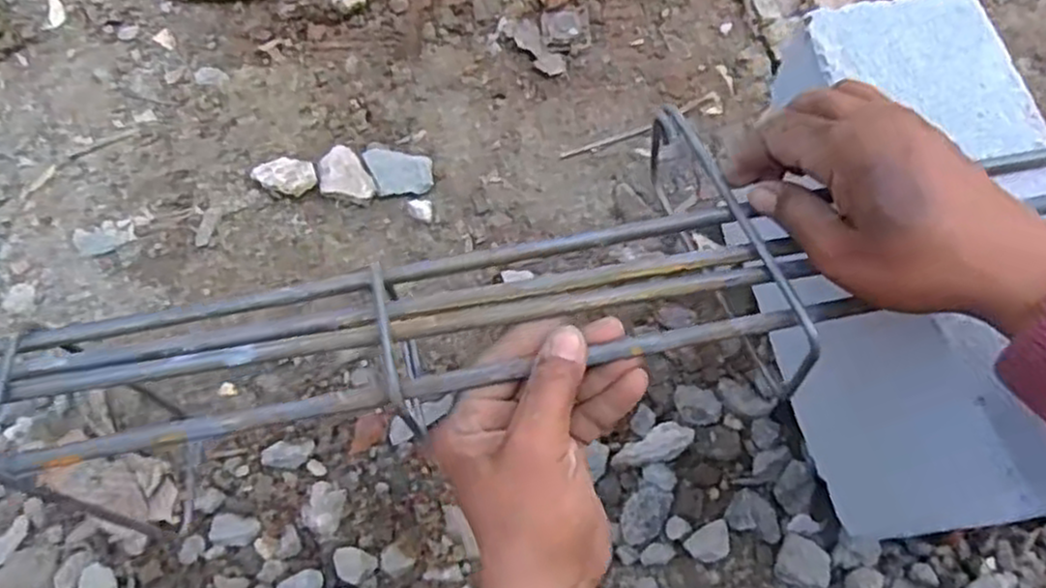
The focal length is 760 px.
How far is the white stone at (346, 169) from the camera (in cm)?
58.5
